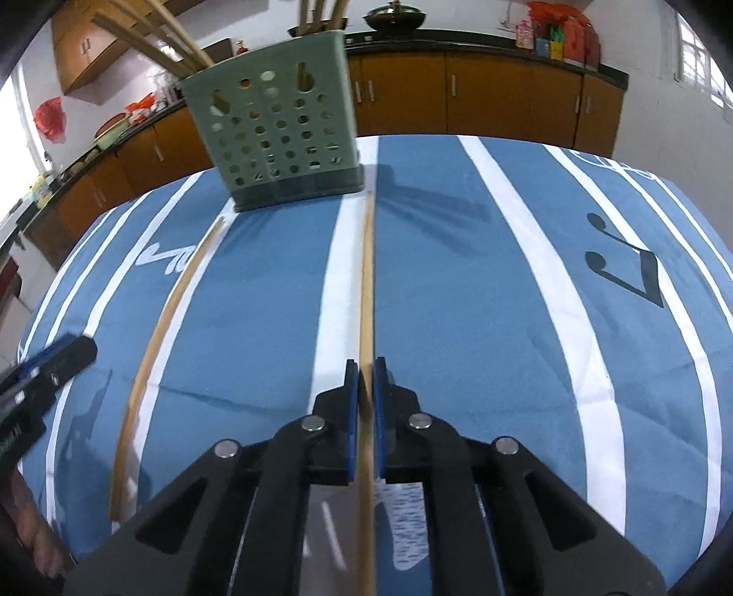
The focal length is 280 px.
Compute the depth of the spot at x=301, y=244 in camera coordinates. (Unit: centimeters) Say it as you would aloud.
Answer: twenty centimetres
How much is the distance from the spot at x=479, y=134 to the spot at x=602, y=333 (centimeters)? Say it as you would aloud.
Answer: one hundred forty-two centimetres
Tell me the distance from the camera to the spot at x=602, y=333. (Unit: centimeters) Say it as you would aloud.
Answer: twelve centimetres
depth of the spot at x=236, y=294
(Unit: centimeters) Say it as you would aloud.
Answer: eighteen centimetres
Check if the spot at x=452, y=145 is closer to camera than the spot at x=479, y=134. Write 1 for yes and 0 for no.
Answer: 1
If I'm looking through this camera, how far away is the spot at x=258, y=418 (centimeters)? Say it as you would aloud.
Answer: twelve centimetres
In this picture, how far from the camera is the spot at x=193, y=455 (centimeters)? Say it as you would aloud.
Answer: eleven centimetres
